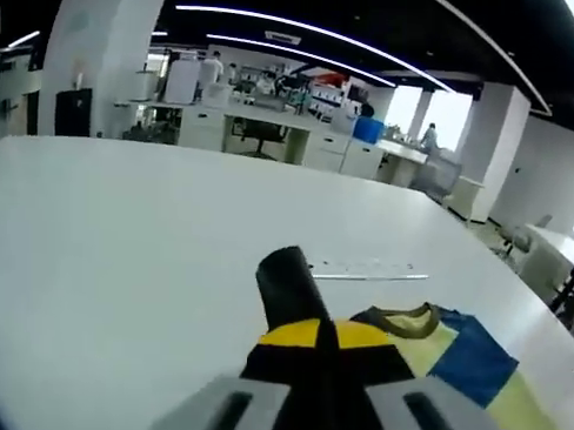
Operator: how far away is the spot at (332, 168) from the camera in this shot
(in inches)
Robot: 94.6 inches
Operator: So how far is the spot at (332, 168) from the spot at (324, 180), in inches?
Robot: 63.1 inches
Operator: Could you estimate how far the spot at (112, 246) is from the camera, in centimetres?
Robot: 33.7 centimetres
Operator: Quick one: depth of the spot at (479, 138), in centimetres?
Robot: 314.7 centimetres
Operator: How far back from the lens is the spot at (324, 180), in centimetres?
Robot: 86.7 centimetres
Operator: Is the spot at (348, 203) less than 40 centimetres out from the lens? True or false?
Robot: false
